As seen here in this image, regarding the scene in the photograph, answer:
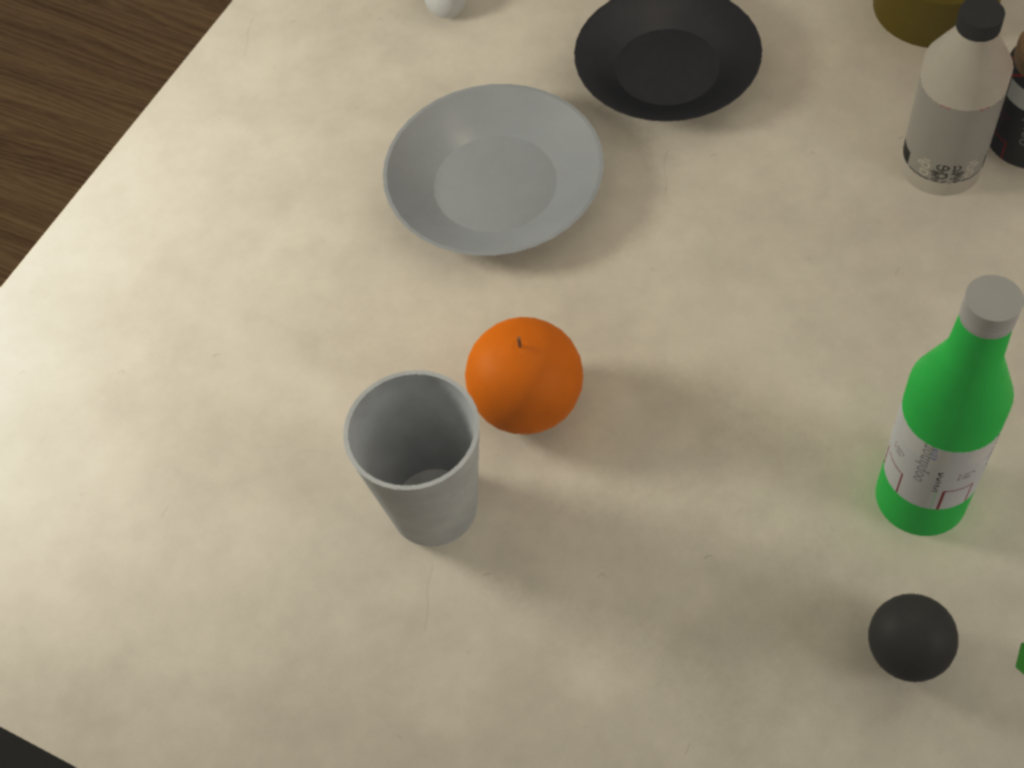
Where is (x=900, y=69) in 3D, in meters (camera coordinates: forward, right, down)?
(1.128, 0.315, -0.255)

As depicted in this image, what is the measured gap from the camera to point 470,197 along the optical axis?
109.1cm

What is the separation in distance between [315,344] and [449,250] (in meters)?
0.122

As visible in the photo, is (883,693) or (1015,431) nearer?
(883,693)

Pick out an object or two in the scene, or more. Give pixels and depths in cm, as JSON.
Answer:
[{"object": "ball", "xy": [913, 637], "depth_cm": 82.7}]

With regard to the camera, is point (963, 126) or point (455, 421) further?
point (963, 126)

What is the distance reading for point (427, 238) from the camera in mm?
1048

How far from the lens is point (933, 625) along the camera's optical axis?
82.9 centimetres

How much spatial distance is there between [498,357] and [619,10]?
391 millimetres

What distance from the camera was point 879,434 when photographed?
95.7 centimetres

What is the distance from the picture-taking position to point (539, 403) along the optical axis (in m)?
0.927

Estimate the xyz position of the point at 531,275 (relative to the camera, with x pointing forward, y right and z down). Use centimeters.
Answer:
(105.2, 1.5, -8.2)

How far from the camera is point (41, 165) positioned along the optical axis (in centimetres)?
222.8

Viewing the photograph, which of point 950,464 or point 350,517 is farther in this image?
point 350,517

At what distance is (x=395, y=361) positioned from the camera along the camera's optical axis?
1.021 m

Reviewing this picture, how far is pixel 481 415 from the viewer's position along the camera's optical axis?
953 millimetres

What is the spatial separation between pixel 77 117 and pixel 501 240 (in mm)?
1444

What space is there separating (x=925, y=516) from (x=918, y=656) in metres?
0.103
